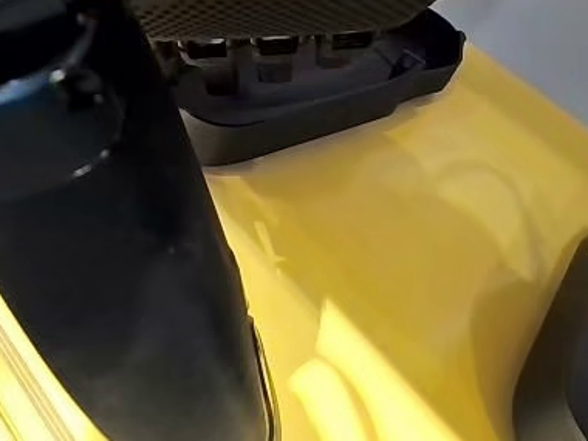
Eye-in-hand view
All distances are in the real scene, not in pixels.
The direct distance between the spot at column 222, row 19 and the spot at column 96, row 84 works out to two centimetres.
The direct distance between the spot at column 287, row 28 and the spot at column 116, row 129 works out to three centimetres.
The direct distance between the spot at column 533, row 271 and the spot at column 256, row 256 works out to seventeen centimetres.
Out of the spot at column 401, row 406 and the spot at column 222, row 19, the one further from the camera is the spot at column 401, row 406.
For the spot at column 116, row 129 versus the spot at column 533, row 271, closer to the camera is the spot at column 116, row 129.
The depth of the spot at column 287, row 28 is seven centimetres.
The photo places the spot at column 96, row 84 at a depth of five centimetres.
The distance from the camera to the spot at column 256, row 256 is twenty-three centimetres.
